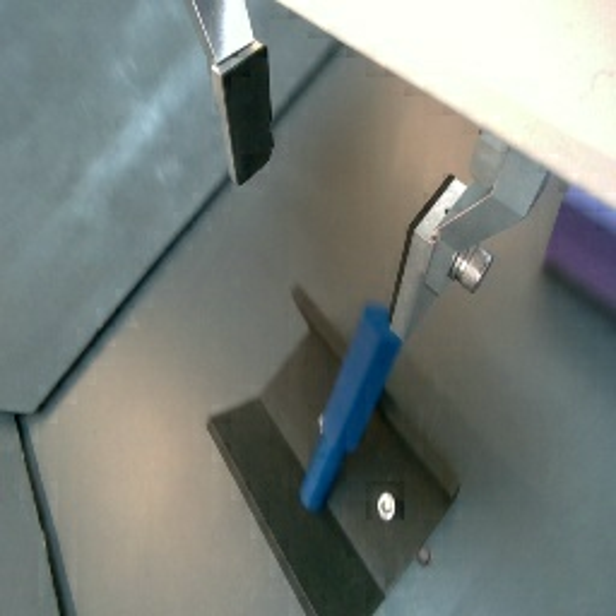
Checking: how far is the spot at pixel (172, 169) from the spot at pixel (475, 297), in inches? 10.2 inches.
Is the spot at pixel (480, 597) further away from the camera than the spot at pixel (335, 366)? No.
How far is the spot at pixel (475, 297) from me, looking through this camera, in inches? 9.5 inches.
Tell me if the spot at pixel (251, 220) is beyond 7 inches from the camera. Yes.
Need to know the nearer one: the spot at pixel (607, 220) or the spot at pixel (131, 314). The spot at pixel (607, 220).
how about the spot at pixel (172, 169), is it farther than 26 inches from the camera No.
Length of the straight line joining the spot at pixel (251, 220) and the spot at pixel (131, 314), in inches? 4.9 inches.
